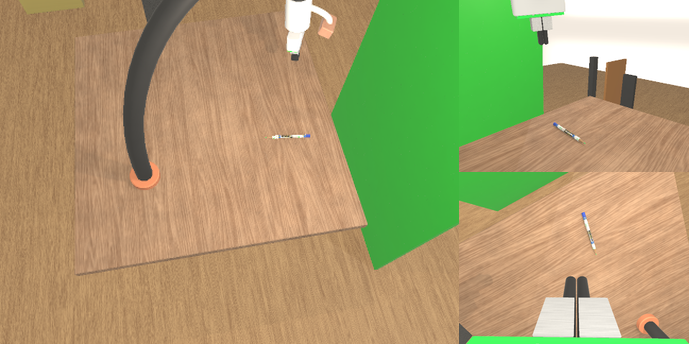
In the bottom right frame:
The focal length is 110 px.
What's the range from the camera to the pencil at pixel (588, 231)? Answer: approx. 14.1 in
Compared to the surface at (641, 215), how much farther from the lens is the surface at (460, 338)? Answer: approx. 30.7 in
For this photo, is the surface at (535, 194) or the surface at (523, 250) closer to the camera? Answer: the surface at (523, 250)
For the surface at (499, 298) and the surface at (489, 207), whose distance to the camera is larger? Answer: the surface at (489, 207)
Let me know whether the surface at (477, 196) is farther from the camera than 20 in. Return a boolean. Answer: true
